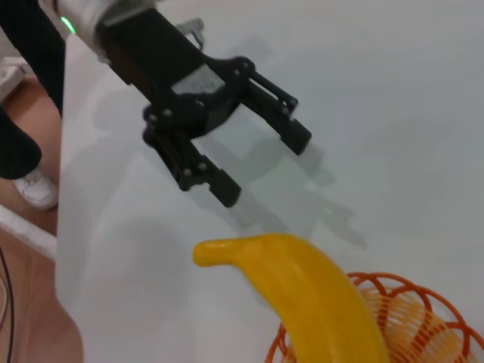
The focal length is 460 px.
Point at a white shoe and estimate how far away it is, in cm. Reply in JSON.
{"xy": [34, 190], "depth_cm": 148.8}
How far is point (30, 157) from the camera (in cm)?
146.8
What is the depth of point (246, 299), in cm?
34.0
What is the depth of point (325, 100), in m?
0.455
